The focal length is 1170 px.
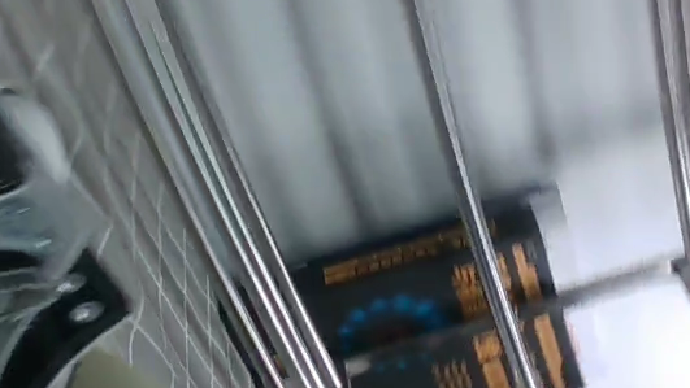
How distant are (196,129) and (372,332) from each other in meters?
0.322

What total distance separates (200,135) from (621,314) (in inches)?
18.96

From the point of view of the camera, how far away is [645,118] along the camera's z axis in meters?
1.039

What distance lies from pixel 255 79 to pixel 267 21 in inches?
2.15

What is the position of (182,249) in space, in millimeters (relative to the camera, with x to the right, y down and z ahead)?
(-124, 43, 890)

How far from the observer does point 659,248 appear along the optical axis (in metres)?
1.136

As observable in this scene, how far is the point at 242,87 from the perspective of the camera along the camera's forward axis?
95.5cm

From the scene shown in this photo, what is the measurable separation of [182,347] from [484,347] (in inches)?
15.31

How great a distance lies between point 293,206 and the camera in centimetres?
104.3

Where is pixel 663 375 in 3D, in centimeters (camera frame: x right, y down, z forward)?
(30.1, 17.4, 114.9)

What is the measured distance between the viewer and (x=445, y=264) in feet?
3.561

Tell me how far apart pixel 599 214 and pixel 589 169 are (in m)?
0.057

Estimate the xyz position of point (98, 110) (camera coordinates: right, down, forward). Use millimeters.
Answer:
(-164, -56, 772)

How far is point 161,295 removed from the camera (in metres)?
0.796

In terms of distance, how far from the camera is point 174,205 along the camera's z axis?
90.1 cm

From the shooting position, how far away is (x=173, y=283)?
83.8cm

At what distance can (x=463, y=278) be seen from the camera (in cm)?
109.1
